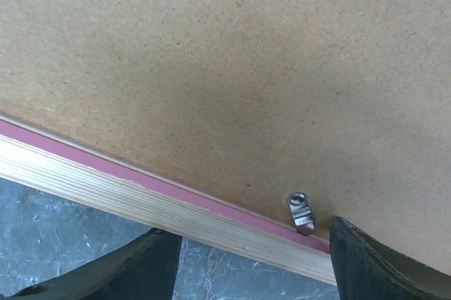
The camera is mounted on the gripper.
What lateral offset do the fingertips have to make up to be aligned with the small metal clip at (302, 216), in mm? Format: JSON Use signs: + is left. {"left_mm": -20}
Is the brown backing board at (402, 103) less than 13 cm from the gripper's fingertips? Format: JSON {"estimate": true}
